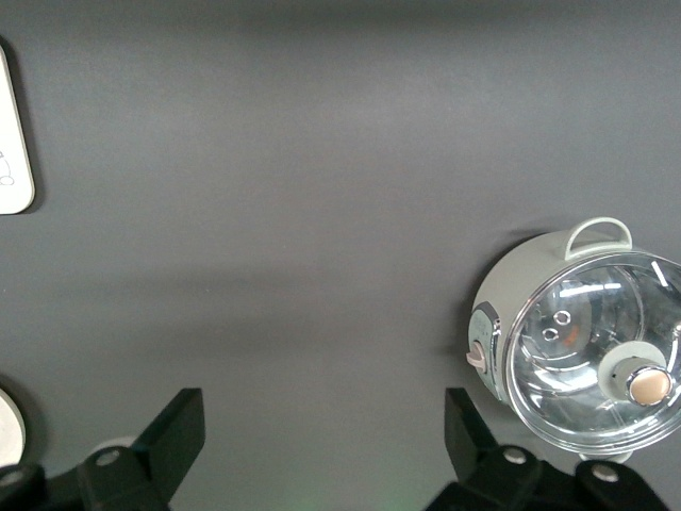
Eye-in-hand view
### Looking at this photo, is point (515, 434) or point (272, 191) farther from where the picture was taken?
point (515, 434)

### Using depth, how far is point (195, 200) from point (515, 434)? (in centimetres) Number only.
57.8

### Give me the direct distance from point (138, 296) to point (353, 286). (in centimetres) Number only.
29.8

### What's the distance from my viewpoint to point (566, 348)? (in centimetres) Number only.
53.2

